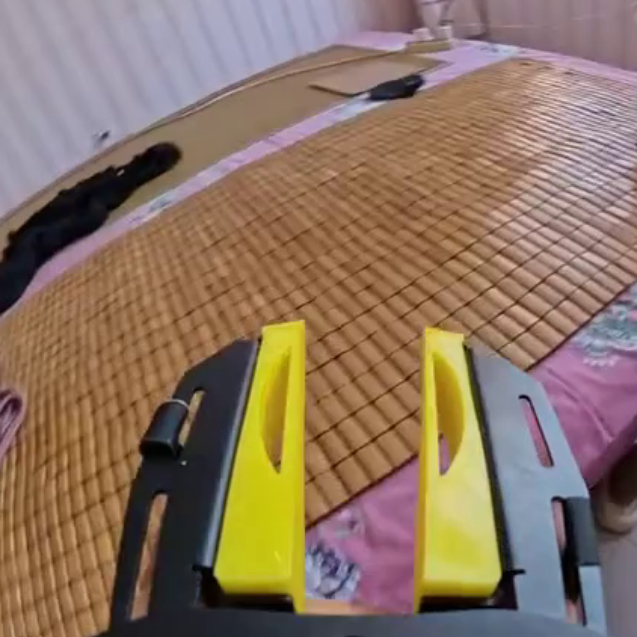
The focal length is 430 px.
Q1. I want to know how far the spot at pixel (x=141, y=127) is from the camera.
A1. Approx. 1.76 m

Q2. Is the spot at pixel (x=201, y=144) further away from the camera than the spot at pixel (x=343, y=166)?
A2. Yep

Q3. Could you estimate how far the spot at pixel (x=286, y=269) is from the camera?
A3. Approx. 0.65 m

